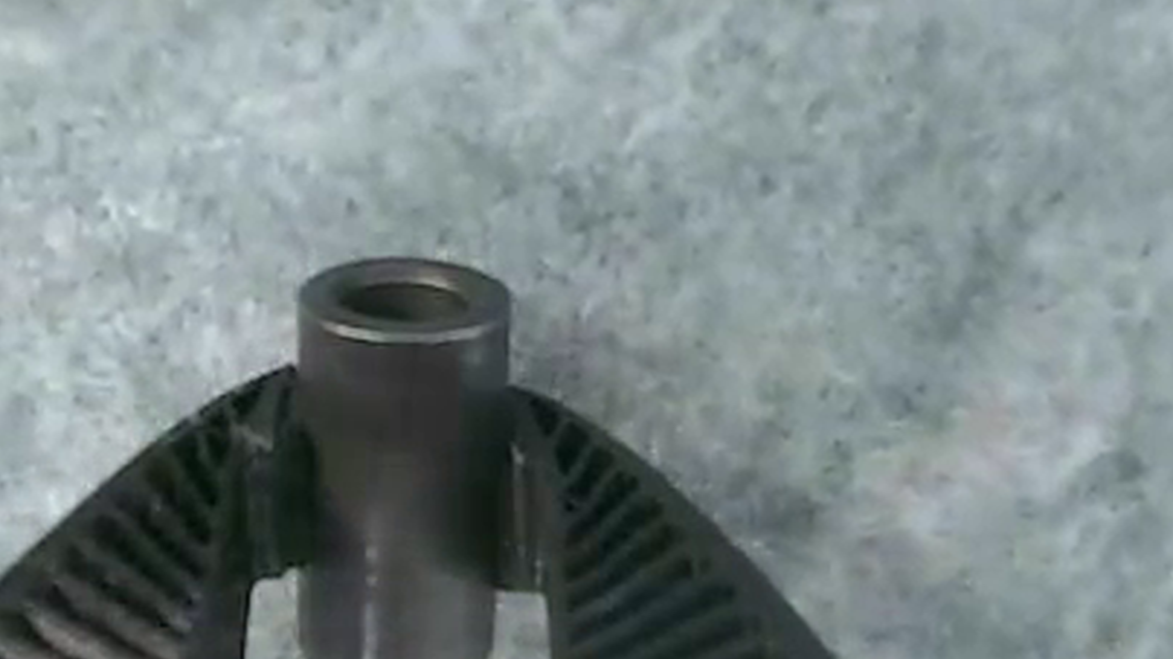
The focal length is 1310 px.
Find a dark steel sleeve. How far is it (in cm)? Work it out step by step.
Location: (405, 338)
Opposite edges: (317, 477), (500, 477)
Apparent size = 500 - 317 = 183 px
Real size: about 1.6 cm
Depth = focal length * real size / apparent size = 1310 * 1.6 / 183 = 11.5 cm
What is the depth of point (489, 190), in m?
0.129
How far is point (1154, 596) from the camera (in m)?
0.139
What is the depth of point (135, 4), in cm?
12.4
